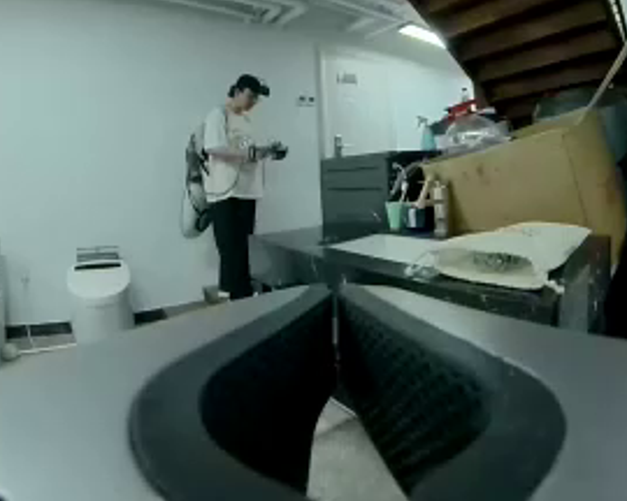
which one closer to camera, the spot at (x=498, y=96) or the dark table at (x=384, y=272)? the dark table at (x=384, y=272)
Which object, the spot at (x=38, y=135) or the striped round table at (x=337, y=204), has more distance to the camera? not in view
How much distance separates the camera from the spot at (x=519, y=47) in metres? 2.16 metres
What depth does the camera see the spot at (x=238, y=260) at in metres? 2.43 metres
